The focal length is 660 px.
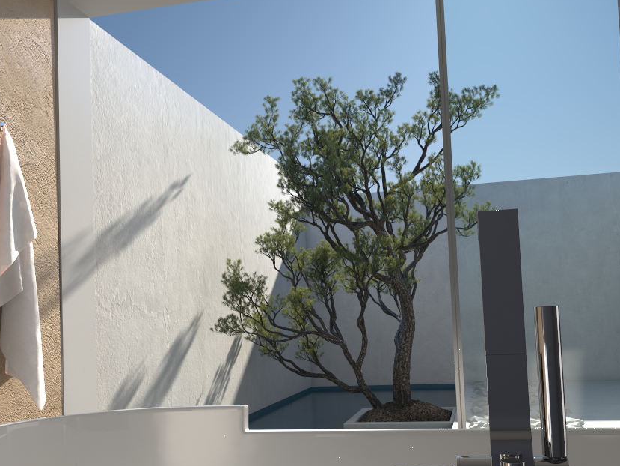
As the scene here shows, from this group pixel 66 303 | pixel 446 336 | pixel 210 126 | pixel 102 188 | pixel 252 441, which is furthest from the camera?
pixel 446 336

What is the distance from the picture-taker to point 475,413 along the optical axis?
3.30 meters

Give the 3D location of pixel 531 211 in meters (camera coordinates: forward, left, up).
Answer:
(3.35, -1.13, 0.11)

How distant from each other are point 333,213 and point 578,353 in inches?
135

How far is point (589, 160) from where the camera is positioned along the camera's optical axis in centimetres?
331

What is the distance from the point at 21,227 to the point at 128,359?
1460 millimetres

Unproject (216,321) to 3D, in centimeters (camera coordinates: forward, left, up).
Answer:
(622, 88, -83)

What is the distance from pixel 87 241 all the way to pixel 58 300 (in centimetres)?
48

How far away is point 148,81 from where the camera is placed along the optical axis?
17.4ft

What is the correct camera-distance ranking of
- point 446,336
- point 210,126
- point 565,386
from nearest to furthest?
1. point 565,386
2. point 210,126
3. point 446,336

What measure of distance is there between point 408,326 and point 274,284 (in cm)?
226

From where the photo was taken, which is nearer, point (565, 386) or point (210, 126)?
point (565, 386)

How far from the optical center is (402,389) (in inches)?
244

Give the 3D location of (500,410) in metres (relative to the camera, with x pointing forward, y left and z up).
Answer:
(0.86, -0.25, -0.24)

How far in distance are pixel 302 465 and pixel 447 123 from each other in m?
2.22

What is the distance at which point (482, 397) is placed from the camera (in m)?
3.30

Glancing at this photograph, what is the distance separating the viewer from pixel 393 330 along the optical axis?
9256 mm

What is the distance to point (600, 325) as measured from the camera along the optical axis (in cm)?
320

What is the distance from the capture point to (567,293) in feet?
10.7

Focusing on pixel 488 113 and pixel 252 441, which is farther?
pixel 488 113

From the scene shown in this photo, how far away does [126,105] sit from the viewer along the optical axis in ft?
16.2

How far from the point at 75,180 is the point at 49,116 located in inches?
16.3

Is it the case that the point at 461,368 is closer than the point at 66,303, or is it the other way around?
the point at 461,368
